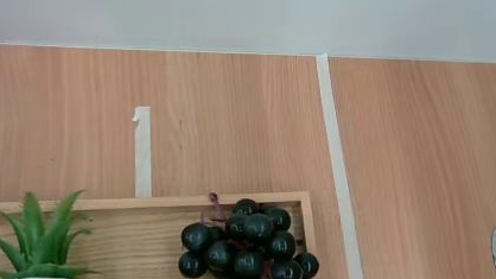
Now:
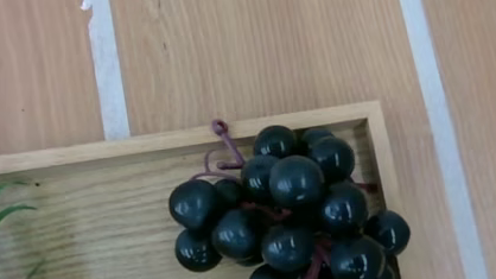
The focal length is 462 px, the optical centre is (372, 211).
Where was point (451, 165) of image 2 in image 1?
[350, 235]
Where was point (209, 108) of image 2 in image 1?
[203, 186]
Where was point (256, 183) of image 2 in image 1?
[235, 226]
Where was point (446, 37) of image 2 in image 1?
[353, 160]
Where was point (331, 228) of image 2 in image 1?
[274, 255]
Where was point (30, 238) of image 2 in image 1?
[81, 252]
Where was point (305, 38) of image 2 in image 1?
[268, 152]
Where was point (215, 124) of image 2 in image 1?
[210, 194]
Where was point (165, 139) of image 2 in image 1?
[179, 200]
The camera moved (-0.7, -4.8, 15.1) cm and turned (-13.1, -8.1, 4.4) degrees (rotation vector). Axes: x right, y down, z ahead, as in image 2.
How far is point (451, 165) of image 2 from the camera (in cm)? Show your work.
Match in image 1: (350, 235)
Lens distortion: small
With the camera's turn undone = (350, 235) rotated by (13.1, 8.1, -4.4) degrees = (414, 127)
Disparity in y = 127 − 165 = -38 px
Pixels from centre = 127 − 211 = -84 px
Depth = (focal length × move down − pixels from centre × move ahead) / disparity = (462 × (-4.8) − (-84) × 15.1) / (-38) = (-2217.6 − (-1268.4)) / (-38) = -949.2 / (-38) = 25.0 cm
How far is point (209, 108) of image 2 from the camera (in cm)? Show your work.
Match in image 1: (203, 186)
Lens distortion: small
With the camera's turn undone = (203, 186) rotated by (13.1, 8.1, -4.4) degrees = (264, 91)
Disparity in x = 264 − 209 = 55 px
Pixels from centre = 264 − 372 = -108 px
Depth = (focal length × move right − pixels from centre × move ahead) / disparity = (462 × (-0.7) − (-108) × 15.1) / 55 = (-323.4 − (-1630.8)) / 55 = 1307.4 / 55 = 23.8 cm
